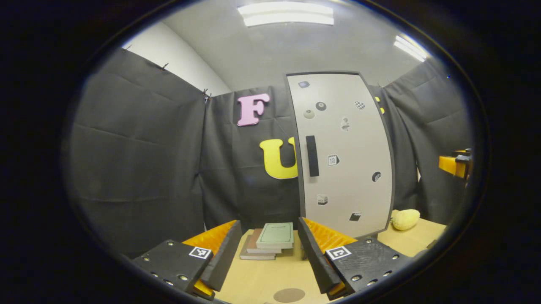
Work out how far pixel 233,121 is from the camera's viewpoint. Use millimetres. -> 1097 millimetres
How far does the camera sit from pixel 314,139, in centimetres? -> 47.0 centimetres
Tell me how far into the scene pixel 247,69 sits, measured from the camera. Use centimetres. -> 206.9 centimetres
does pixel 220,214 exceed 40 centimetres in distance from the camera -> yep
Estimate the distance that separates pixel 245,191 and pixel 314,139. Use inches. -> 27.0 inches
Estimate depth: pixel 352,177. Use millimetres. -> 413 millimetres
